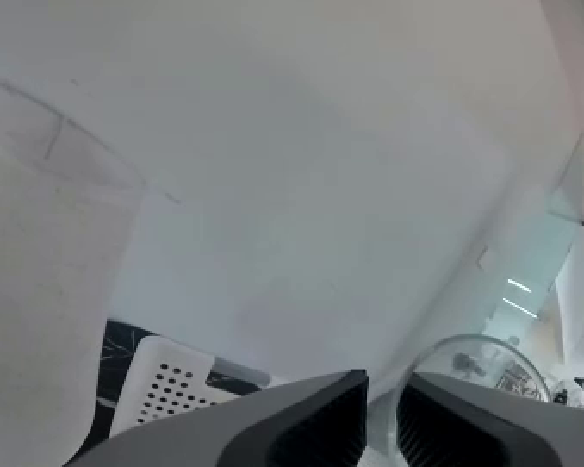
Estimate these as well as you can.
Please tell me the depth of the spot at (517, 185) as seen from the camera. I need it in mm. The camera is 850 mm from the spot at (517, 185).
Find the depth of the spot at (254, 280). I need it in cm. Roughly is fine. Estimated at 63 cm.
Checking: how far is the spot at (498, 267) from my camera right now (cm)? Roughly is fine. I'd estimate 97 cm.
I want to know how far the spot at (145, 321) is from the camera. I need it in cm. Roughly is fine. Approximately 58 cm.
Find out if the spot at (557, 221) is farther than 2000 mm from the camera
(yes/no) No.
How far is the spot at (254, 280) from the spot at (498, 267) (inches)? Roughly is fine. roughly 44 in
